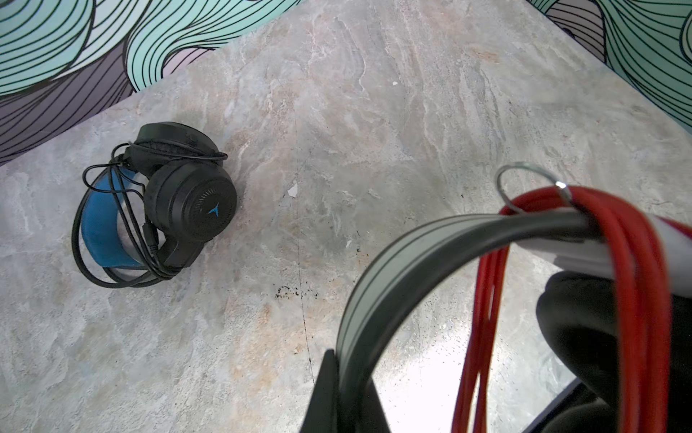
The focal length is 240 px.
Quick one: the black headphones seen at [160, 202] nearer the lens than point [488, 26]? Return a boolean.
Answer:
true
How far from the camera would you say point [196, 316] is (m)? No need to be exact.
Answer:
0.32 metres
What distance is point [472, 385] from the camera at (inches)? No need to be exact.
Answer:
4 inches
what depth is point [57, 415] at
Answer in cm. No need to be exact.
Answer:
30 centimetres
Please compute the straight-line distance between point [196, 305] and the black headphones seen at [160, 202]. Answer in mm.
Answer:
140 millimetres
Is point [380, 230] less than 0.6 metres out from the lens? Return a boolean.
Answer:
true
